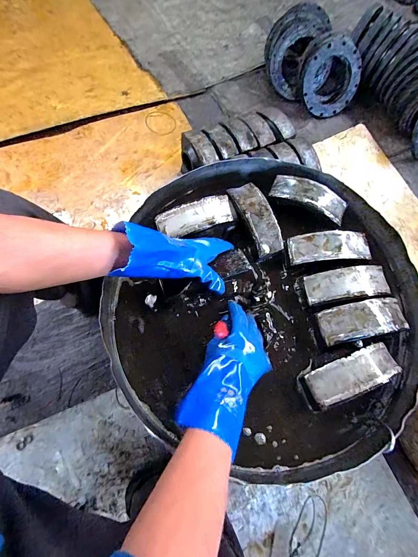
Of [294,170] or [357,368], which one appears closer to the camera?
[357,368]

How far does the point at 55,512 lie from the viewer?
337mm

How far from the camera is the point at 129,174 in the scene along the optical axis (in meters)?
1.03

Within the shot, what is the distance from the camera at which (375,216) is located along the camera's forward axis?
551 millimetres

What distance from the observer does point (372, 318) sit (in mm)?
462

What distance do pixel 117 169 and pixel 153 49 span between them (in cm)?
63.9

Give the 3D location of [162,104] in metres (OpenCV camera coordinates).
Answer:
(-0.193, -0.723, 1.122)

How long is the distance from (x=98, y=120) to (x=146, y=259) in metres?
0.97

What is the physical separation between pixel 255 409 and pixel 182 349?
16.2 centimetres

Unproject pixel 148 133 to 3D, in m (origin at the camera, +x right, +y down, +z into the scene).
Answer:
(-0.244, -0.588, 1.092)

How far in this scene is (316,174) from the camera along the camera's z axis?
572 millimetres

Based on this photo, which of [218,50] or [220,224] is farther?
[218,50]

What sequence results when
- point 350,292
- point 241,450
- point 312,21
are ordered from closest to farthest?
point 241,450 → point 350,292 → point 312,21

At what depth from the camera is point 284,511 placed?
709 millimetres

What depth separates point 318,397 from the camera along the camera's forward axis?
43.6 centimetres

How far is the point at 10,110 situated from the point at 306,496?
1614 millimetres

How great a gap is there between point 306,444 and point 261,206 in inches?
16.94

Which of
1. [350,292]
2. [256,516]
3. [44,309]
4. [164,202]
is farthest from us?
[44,309]

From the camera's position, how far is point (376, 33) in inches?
40.13

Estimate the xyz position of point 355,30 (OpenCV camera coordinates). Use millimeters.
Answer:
(570, -964, 1048)

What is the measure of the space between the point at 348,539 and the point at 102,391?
73.9cm

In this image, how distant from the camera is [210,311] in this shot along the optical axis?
0.51 meters

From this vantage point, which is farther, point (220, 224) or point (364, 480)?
point (364, 480)
